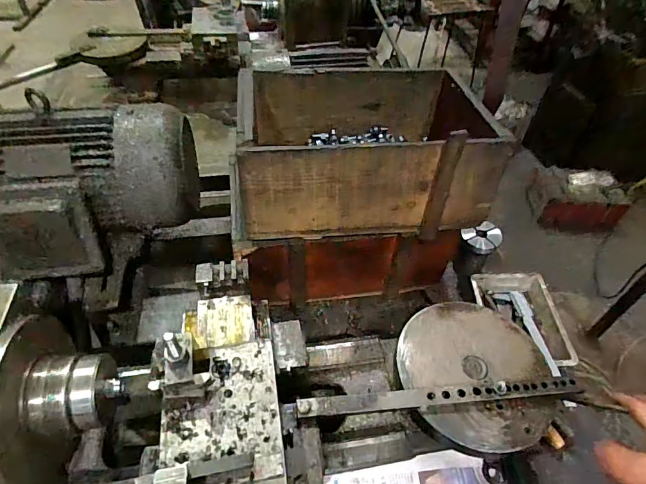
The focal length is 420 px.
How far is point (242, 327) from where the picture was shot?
20.33 inches

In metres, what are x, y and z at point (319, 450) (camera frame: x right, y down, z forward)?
(-0.004, 0.224, 0.445)

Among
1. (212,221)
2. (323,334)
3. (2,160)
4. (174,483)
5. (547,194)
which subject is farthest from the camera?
(547,194)

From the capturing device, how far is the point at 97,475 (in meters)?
0.433

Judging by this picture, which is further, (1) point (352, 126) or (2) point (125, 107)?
(1) point (352, 126)

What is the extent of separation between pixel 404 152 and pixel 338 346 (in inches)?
10.32

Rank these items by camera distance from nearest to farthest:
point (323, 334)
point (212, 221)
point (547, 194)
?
point (323, 334)
point (212, 221)
point (547, 194)

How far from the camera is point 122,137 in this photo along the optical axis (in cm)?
57.7

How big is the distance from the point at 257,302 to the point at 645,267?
4.257ft

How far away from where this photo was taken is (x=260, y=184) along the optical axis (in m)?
0.523

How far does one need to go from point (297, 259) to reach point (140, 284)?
328 millimetres

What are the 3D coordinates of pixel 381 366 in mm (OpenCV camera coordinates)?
(77, 162, 541)

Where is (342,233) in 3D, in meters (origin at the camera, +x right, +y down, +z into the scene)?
(0.028, -0.013, 0.599)

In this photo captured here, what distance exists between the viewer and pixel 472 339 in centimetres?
53.8

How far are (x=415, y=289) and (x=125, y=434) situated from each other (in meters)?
0.506

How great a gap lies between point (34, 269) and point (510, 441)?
63.8cm

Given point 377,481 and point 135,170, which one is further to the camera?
point 135,170

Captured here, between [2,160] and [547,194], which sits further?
[547,194]

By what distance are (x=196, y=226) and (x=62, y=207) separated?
34.4cm

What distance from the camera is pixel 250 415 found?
0.406m

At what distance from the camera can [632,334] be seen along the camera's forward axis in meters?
1.678

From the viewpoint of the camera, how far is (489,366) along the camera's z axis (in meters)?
0.513

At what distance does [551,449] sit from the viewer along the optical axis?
582 mm
